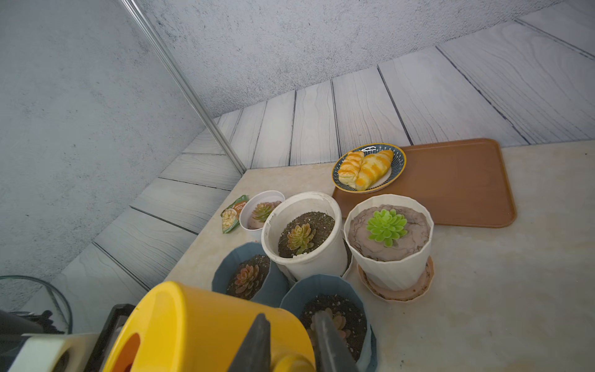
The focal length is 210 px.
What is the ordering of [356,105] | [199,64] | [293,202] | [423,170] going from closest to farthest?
[293,202]
[423,170]
[356,105]
[199,64]

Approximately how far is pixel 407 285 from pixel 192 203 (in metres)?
0.77

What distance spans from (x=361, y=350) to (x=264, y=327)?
0.803ft

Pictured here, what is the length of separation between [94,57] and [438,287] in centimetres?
100.9

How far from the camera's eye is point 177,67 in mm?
732

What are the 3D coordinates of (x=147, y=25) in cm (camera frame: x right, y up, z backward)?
(-45.7, 50.5, -65.4)

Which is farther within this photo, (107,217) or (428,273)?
(107,217)

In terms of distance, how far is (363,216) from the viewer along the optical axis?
1.253ft

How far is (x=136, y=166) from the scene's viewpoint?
2.266ft

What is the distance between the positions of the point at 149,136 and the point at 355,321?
810 millimetres

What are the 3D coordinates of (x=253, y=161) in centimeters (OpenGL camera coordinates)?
(-18.2, 15.5, -94.2)

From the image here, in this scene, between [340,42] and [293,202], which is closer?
[293,202]

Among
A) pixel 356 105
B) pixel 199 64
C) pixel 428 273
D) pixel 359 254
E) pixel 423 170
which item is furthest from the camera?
pixel 199 64

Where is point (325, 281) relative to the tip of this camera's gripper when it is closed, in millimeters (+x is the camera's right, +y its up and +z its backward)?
(51, -75, -242)

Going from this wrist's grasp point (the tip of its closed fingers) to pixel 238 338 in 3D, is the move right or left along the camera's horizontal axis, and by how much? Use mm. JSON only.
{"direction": "left", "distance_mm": 27}

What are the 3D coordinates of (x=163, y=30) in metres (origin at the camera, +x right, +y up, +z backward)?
(-0.451, 0.547, -0.726)

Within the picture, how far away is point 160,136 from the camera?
75.0cm

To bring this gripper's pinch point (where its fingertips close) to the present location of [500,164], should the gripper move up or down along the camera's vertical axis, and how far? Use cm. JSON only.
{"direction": "up", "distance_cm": 12.1}

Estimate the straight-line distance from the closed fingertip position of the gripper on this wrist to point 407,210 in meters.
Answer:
0.32

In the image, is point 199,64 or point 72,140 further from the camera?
point 199,64

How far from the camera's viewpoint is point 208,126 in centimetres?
83.8

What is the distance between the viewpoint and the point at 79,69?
1.890 ft

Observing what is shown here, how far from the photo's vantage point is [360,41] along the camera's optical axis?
51.4 centimetres

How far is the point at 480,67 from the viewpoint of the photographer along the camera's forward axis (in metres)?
0.44

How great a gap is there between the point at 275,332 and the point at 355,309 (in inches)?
10.19

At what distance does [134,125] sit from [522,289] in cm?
100.9

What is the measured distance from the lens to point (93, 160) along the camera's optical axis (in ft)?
1.97
